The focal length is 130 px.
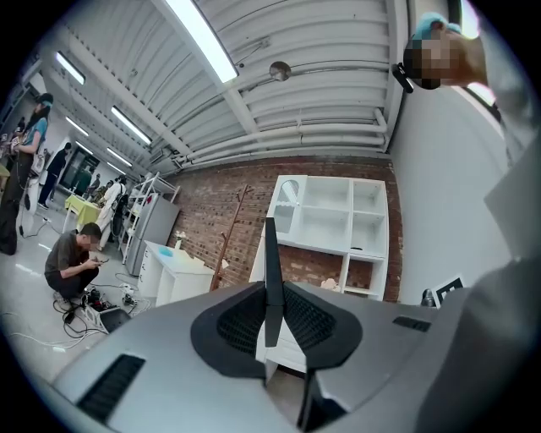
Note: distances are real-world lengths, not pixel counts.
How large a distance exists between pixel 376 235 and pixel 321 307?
3.933ft

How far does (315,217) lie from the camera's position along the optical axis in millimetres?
1186

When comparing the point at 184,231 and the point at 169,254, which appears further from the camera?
the point at 184,231

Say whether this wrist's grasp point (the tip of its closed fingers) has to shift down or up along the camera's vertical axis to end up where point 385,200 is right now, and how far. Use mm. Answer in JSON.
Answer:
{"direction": "up", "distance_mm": 186}

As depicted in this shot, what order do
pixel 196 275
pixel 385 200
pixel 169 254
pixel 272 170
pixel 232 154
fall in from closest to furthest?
1. pixel 385 200
2. pixel 196 275
3. pixel 169 254
4. pixel 272 170
5. pixel 232 154

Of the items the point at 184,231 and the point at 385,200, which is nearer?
the point at 385,200

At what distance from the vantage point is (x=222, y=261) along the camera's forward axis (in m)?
1.074

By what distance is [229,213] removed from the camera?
5.788 ft

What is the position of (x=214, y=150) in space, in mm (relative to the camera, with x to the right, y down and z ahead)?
(-1088, -1245, 2118)

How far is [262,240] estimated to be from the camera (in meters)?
1.101

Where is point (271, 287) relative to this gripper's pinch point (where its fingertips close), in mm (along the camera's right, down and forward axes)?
(-9, 10, -4)

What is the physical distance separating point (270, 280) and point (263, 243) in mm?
1012

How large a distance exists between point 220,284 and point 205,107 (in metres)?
2.650

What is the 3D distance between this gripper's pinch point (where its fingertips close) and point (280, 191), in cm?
113.2

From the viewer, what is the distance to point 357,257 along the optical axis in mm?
797

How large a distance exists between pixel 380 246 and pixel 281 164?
154.6cm

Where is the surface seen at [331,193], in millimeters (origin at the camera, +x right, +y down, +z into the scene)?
(609, -248, 1233)

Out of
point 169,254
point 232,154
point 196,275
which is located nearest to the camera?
point 196,275

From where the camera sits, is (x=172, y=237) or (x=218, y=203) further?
(x=172, y=237)

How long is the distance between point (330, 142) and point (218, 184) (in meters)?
1.858

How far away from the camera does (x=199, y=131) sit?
205.5cm

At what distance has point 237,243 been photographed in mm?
1527

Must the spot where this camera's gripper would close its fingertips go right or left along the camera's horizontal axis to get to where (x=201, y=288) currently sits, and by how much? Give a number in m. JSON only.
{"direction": "left", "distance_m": 0.773}

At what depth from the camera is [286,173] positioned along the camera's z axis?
5.464ft

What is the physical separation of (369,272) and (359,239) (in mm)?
313

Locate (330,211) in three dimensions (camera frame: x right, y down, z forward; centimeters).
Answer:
(47.1, -5.2, 99.1)

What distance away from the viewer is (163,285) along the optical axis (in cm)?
100.2
